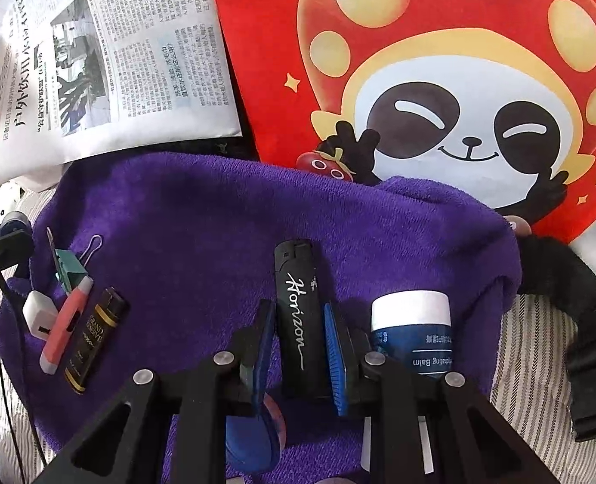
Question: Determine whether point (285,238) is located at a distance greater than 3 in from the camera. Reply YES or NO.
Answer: YES

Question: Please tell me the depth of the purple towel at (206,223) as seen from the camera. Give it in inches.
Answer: 6.1 in

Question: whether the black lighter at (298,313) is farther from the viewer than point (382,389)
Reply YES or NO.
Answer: YES

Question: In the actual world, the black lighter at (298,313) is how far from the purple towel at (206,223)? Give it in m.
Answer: 0.082 m

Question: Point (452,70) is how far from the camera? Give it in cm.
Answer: 6.9 cm

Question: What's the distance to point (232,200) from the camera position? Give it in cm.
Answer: 14.7 cm

